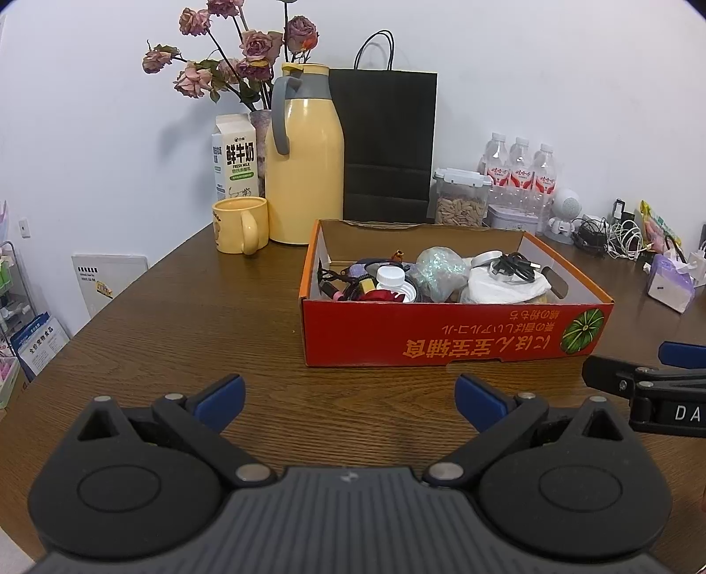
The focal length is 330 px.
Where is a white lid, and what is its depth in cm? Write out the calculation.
Location: (391, 277)
Endpoints: (377, 277), (404, 277)
Size in pixels = 404 - 377 = 27 px
Real size: about 2.8 cm
Depth = focal length * real size / size in pixels = 330 * 2.8 / 27 = 34.2 cm
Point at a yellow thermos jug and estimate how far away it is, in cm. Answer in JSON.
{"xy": [305, 134], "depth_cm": 46.9}
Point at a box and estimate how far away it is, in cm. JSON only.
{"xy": [344, 334], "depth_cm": 27.0}
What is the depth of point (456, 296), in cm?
35.4
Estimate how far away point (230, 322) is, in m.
0.349
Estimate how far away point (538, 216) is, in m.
0.670
